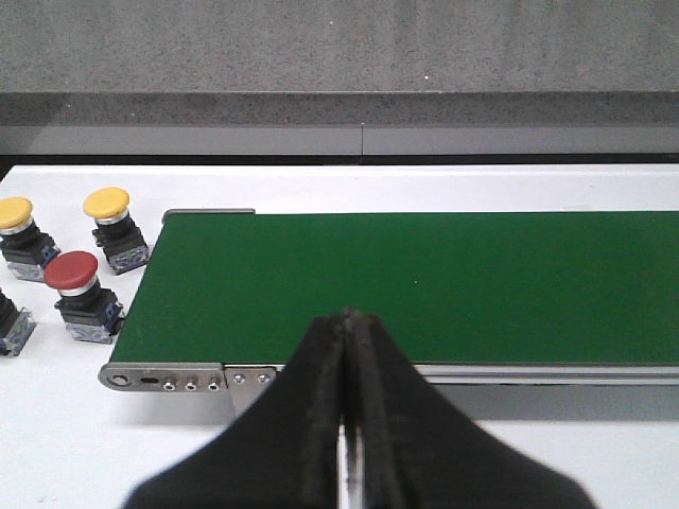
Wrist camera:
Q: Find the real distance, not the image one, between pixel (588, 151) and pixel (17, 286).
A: Around 24.2in.
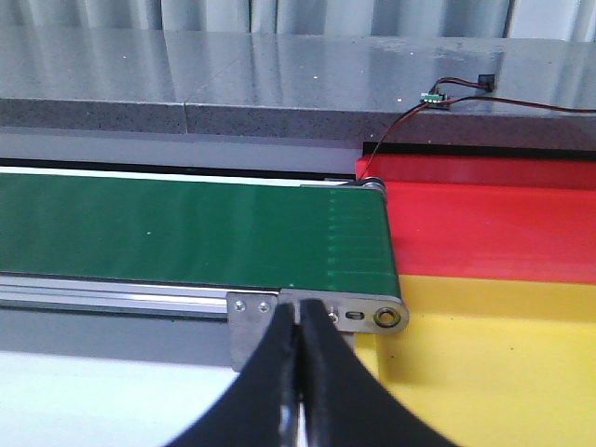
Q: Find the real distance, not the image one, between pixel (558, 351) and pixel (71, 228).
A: Around 14.7in.
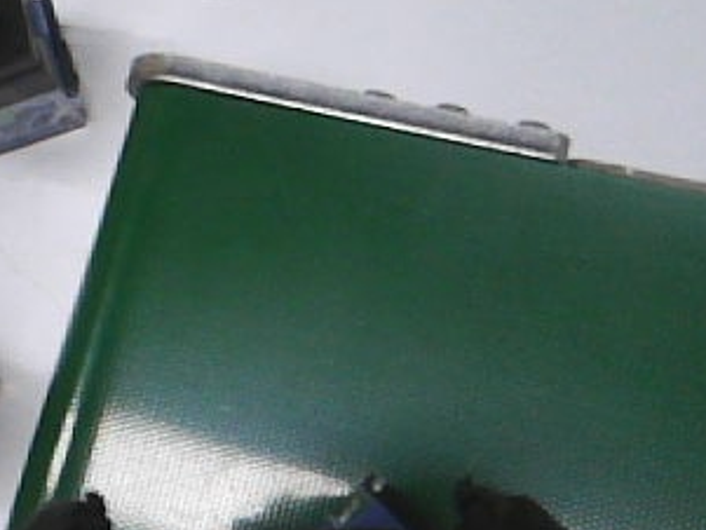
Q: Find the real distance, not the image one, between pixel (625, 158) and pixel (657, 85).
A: Around 0.8in.
